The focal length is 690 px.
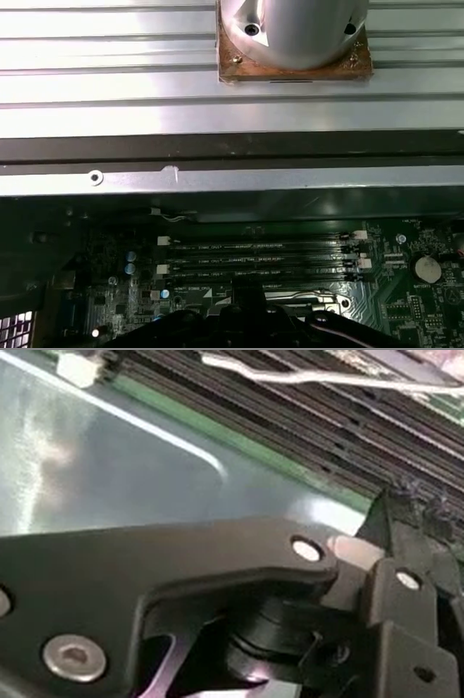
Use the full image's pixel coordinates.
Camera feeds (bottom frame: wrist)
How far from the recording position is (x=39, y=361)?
22.5 cm

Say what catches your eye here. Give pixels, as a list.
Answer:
- wire locking lever [354, 380]

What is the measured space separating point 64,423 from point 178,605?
0.134 m

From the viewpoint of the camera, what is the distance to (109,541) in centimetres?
9.5

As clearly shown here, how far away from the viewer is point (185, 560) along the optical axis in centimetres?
9.7

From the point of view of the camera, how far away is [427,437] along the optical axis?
20.2 cm

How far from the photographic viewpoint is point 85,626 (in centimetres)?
7.9

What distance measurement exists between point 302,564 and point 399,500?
0.054m

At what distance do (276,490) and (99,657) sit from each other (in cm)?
15.6

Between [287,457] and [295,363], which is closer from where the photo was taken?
[295,363]

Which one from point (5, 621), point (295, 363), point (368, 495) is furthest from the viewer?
point (368, 495)

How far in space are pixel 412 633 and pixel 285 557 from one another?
0.023 metres

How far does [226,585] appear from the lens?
98 millimetres

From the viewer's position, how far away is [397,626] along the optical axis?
0.096 metres

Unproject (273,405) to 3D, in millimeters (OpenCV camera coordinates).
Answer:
(13, -36, 212)

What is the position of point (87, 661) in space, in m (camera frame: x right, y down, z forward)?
(-0.015, 0.015, 0.074)

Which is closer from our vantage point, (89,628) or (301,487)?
(89,628)

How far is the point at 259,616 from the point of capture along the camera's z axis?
0.107 metres
